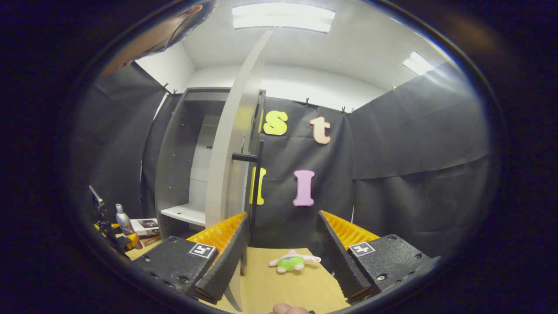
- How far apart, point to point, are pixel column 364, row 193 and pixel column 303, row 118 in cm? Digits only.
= 92.3
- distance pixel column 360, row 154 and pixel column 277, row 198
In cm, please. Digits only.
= 78.6
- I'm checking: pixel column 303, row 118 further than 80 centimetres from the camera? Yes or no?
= yes
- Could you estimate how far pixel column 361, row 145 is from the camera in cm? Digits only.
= 103.8
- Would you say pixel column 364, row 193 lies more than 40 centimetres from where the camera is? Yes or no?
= yes
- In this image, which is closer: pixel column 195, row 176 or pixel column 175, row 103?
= pixel column 195, row 176
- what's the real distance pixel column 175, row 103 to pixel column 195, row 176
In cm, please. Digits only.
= 81.9
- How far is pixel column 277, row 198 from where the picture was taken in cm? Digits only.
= 102.6
